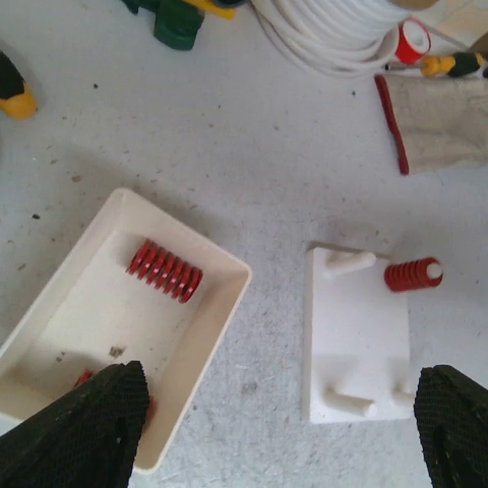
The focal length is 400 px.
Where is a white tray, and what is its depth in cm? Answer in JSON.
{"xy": [95, 307], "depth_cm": 29.2}
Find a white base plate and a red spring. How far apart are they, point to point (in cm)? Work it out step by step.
White base plate: at (356, 348), depth ≈ 38.0 cm
Red spring: at (156, 264), depth ≈ 29.4 cm
Gap across the image ≈ 18.4 cm
Depth gap = 38.0 − 29.4 = 8.6 cm
Total distance = √(gap across the image² + depth gap²) = √(18.4² + 8.6²) = 20.3 cm
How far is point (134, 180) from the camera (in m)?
0.330
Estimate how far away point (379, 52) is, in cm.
46.7
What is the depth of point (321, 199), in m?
0.416
